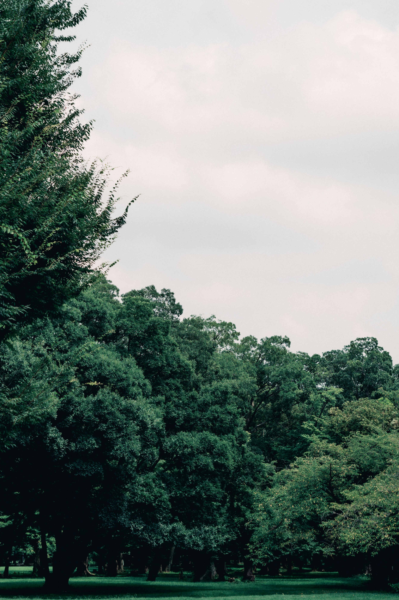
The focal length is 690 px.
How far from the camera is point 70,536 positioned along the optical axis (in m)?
33.1

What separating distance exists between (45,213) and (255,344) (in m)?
43.1

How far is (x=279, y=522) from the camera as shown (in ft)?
118

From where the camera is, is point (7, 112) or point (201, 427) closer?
point (7, 112)

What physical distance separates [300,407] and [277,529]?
17155 mm

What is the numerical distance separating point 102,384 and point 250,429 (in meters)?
24.1

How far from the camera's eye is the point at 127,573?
231ft

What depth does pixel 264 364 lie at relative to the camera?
54078 millimetres

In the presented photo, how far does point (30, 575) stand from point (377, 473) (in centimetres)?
4089

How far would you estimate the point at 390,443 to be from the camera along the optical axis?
118 ft

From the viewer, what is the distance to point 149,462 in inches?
1400

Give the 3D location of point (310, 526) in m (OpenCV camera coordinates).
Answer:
(5.66, 11.45, 35.43)

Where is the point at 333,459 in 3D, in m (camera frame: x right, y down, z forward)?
(7.05, 8.36, 36.55)

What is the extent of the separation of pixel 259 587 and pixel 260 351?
757 inches

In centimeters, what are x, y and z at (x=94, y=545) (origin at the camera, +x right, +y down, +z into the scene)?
(-547, 1284, 3728)

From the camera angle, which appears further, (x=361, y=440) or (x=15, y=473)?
(x=361, y=440)

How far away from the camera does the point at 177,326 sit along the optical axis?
4619 centimetres

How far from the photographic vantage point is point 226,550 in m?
44.5

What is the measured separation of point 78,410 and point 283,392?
25763 mm

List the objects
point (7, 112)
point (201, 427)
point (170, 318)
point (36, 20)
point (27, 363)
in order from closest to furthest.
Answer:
point (7, 112) → point (36, 20) → point (27, 363) → point (201, 427) → point (170, 318)

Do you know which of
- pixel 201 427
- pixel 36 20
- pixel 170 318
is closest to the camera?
pixel 36 20

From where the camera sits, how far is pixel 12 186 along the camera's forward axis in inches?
418

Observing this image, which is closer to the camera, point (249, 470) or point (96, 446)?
point (96, 446)
